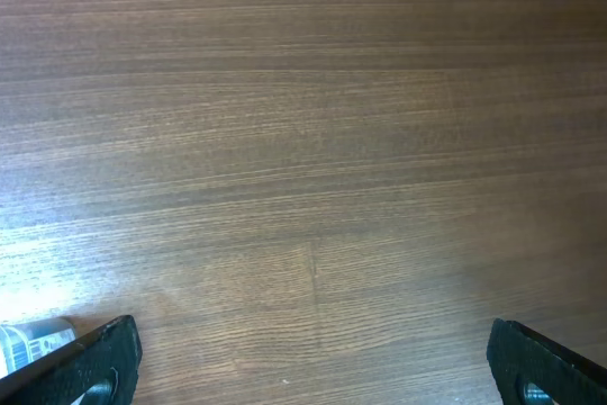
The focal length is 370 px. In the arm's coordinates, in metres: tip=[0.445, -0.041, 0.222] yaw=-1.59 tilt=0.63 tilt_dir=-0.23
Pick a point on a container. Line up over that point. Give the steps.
Container: pixel (6, 347)
Where the gripper would land: (285, 289)
Offset right in the image ≈ -0.178 m
Offset up in the image ≈ -0.032 m
Image right, in the arm's axes = (cos(yaw), sin(yaw)) = (cos(-1.59), sin(-1.59)) = (-0.019, -1.000)
Image up, in the arm's axes = (-sin(yaw), cos(yaw)) = (1.000, -0.019)
Move = offset right × image right + offset up × image up = -0.178 × (-0.019, -1.000) + (-0.032) × (1.000, -0.019) = (-0.029, 0.179) m
New position = tip + move = (0.445, -0.041) + (-0.029, 0.179) = (0.416, 0.138) m
Length of the move = √((-0.029)² + 0.179²) = 0.181 m
Lined up before the move (within 0.02 m)? 0.181 ≥ 0.02, so no
